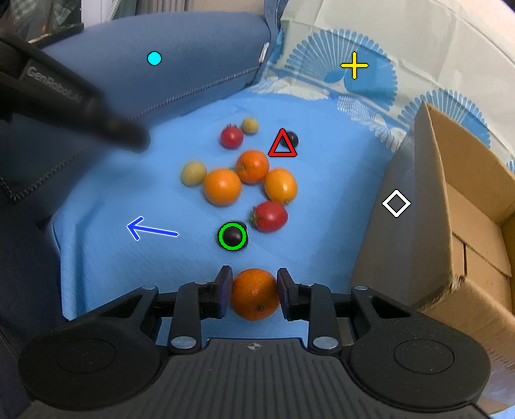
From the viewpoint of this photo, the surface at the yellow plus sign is 44.1 cm away.
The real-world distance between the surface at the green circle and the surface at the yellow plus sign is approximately 50.2 cm.
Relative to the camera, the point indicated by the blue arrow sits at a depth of 20.9 cm.
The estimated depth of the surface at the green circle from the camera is 20.6 cm.
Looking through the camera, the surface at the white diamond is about 20.1 cm away.
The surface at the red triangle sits 33.8 cm from the camera.
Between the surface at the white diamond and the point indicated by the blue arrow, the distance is 25.6 cm.
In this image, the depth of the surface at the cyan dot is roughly 24.9 cm.
